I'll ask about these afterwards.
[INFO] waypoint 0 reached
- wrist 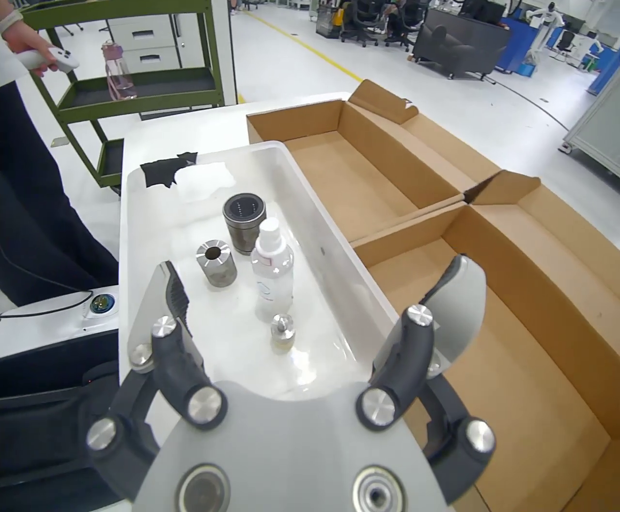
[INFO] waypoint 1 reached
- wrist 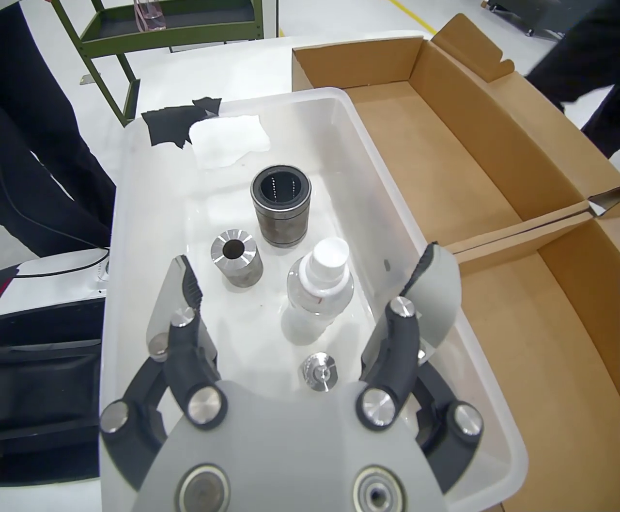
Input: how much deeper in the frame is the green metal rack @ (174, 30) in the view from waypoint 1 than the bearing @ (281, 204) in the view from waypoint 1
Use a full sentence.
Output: Taking the bearing @ (281, 204) in the view from waypoint 1 as the reference, the green metal rack @ (174, 30) in the view from waypoint 1 is farther away by 56.1 cm.
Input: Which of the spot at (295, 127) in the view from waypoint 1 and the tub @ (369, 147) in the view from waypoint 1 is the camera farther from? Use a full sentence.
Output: Of the spot at (295, 127) in the view from waypoint 1 and the tub @ (369, 147) in the view from waypoint 1, the one sitting further away is the spot at (295, 127) in the view from waypoint 1.
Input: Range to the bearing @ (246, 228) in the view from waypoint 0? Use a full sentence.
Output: The distance between the lens and the bearing @ (246, 228) in the view from waypoint 0 is 27.2 cm.
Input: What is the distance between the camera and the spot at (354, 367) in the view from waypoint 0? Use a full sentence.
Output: Along the camera's viewing axis, the spot at (354, 367) in the view from waypoint 0 is 24.4 cm out.
